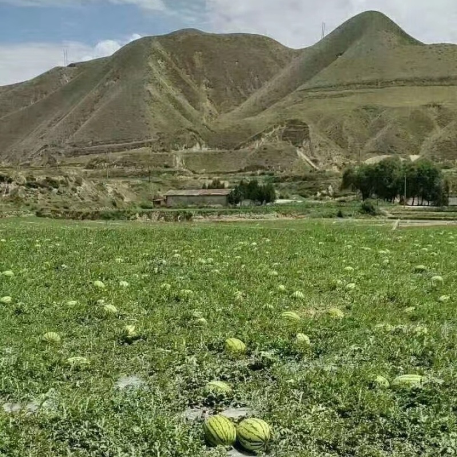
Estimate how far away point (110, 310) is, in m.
9.148
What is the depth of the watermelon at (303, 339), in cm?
756.6
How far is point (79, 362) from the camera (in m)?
6.762
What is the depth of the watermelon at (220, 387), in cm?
606.2
